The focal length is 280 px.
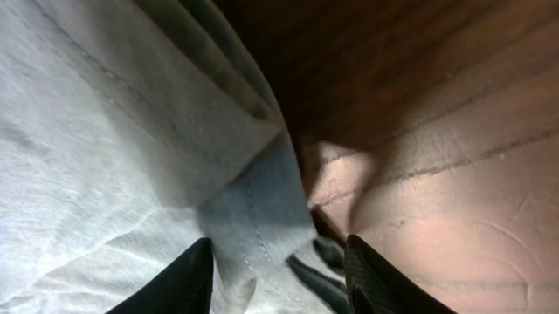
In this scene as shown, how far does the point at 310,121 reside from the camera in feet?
0.264

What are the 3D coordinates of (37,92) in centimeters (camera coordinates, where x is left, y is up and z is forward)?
(7.6, 2.0, 9.0)

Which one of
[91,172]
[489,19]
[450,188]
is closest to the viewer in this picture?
[489,19]

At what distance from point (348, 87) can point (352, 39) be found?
1.2 centimetres

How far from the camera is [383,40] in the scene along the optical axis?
0.213 ft

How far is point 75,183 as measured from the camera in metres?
0.114

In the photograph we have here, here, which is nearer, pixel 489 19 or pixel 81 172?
pixel 489 19

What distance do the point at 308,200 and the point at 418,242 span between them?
4.0 cm

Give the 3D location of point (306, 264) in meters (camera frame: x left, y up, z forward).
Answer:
(-0.011, -0.043, 0.111)

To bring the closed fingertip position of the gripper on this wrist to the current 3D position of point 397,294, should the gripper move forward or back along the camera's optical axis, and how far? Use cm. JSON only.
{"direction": "back", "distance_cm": 3.6}

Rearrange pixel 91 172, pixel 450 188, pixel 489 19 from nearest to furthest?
pixel 489 19
pixel 450 188
pixel 91 172

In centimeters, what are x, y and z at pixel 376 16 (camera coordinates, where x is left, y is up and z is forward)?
(-2.2, 3.1, 6.3)

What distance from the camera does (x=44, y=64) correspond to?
0.083m

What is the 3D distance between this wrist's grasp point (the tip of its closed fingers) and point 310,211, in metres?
0.020

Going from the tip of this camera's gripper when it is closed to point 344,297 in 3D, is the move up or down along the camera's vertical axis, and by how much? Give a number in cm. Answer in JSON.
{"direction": "down", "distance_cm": 2.4}

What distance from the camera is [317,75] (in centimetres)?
7.3

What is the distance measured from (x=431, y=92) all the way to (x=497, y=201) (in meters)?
0.041

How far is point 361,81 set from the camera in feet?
0.233

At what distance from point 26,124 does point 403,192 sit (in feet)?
0.425

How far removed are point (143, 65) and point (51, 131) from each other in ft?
0.170

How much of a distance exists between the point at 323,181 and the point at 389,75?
3.8 centimetres

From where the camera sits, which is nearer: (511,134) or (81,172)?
(511,134)

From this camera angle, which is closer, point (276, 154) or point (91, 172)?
point (276, 154)

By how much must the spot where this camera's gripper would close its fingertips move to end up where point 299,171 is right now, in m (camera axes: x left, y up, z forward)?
(-0.007, 0.030, -0.006)

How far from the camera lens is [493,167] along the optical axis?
0.076m

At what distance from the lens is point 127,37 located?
7.2 centimetres

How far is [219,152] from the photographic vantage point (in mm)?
87
